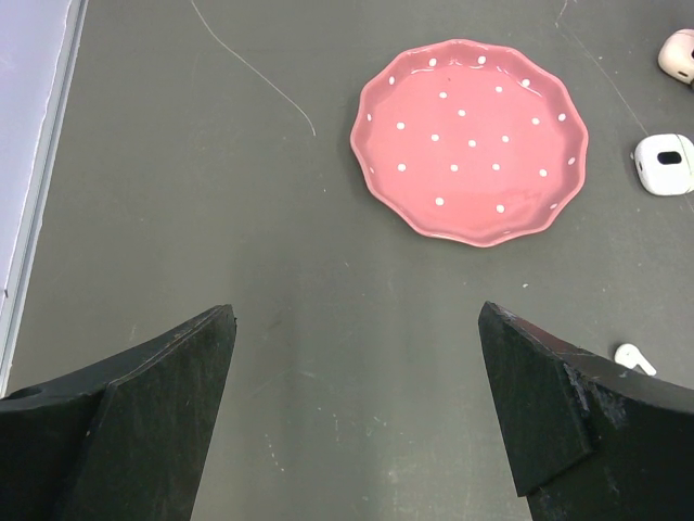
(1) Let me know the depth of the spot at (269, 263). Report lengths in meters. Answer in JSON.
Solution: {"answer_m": 0.346}
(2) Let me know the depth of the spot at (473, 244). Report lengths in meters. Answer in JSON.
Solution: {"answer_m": 0.327}
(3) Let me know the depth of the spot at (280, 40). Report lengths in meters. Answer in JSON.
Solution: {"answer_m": 0.413}
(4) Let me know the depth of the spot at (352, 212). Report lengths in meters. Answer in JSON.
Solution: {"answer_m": 0.358}
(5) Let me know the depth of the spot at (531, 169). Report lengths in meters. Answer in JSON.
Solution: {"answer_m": 0.358}
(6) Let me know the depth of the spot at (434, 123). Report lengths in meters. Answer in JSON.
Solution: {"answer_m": 0.372}
